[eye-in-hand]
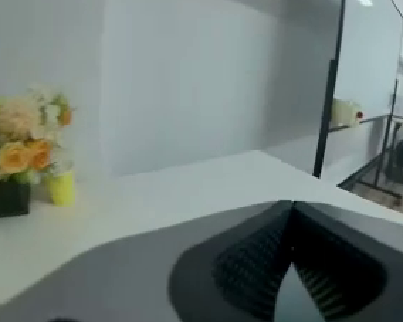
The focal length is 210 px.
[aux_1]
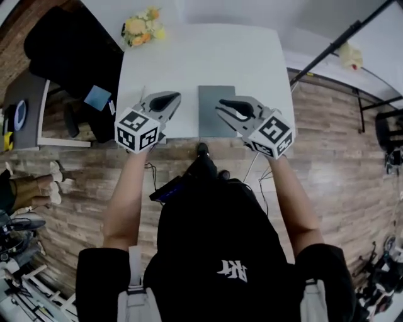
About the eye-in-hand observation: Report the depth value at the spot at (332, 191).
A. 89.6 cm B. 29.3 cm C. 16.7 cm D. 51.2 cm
D
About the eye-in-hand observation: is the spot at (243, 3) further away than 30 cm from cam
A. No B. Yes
B
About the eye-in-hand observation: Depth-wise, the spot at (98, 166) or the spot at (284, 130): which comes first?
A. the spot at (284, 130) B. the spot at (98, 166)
B
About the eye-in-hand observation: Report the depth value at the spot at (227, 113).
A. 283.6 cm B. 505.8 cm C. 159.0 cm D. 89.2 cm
D
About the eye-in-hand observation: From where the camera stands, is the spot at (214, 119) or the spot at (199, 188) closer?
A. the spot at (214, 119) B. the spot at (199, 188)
B
